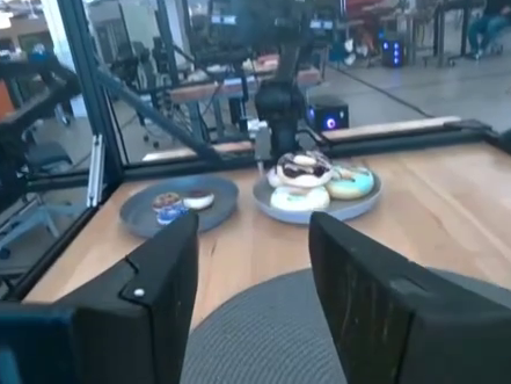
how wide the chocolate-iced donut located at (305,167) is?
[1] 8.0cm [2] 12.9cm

[1] 8.0cm

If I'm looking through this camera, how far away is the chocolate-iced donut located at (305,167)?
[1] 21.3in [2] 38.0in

[1] 21.3in

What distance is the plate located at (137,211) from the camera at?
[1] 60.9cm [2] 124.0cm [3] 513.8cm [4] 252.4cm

[1] 60.9cm

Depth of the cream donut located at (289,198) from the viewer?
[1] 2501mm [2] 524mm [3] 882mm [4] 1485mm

[2] 524mm

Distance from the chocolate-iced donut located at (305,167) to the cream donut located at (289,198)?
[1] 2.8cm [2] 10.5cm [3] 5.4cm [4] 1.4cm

[3] 5.4cm

